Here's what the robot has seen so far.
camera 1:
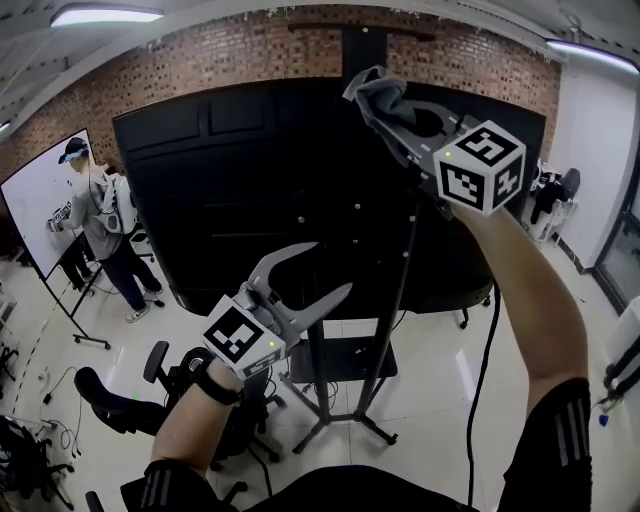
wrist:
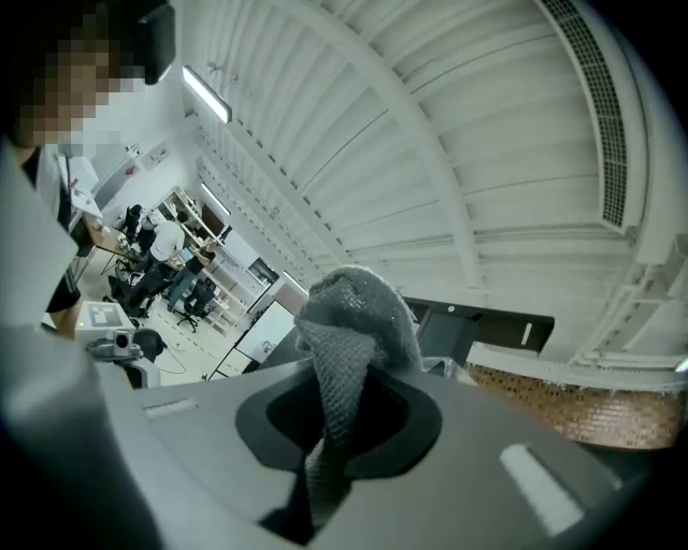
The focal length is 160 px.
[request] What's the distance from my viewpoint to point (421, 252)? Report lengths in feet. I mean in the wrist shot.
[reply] 5.3 ft.
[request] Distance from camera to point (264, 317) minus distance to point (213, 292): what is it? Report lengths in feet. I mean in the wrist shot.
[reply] -2.4 ft.
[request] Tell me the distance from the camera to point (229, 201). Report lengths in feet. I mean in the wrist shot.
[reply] 12.4 ft.
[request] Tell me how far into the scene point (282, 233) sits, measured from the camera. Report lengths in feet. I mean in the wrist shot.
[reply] 11.0 ft.
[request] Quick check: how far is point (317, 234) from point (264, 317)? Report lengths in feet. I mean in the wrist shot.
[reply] 4.6 ft.
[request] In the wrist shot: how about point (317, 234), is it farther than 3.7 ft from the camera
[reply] Yes.
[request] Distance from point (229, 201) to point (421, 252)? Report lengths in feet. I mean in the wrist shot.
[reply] 16.5 ft.
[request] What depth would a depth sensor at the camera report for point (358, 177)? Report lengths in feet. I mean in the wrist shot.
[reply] 4.5 ft.
